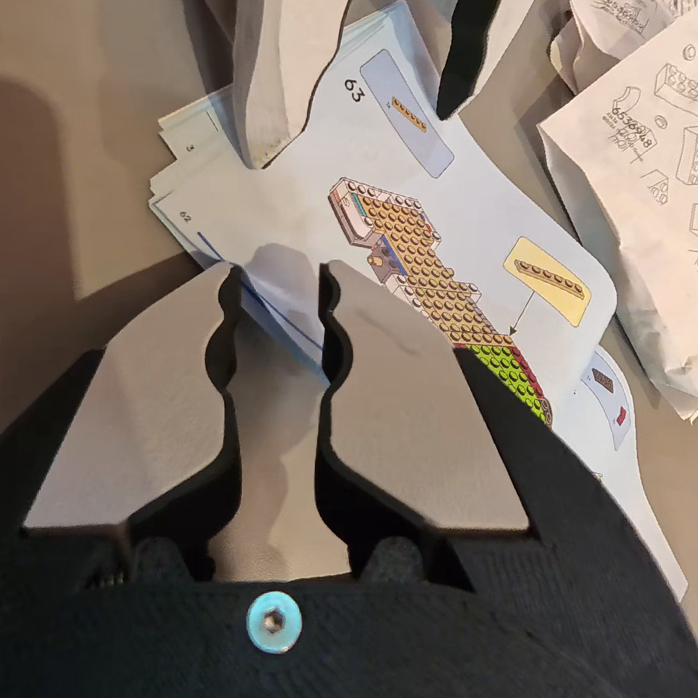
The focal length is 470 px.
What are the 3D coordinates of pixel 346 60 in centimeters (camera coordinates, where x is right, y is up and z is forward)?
(-0.2, 11.2, 17.0)

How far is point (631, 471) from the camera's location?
0.933 feet

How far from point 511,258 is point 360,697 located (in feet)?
0.571

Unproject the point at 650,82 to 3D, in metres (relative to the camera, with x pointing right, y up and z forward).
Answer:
(0.141, 0.130, 0.233)

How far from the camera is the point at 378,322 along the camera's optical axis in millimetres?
104

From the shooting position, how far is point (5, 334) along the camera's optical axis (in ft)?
0.361

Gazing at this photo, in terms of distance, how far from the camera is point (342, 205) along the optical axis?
0.547ft

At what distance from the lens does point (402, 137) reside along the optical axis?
18.5cm

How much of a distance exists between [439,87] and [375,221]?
0.077 metres

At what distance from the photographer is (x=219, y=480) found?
2.82 inches

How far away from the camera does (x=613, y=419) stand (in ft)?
0.809

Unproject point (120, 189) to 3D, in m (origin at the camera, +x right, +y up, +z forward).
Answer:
(-0.068, 0.048, 0.125)

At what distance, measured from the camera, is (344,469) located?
2.89 inches

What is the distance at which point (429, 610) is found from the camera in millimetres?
56
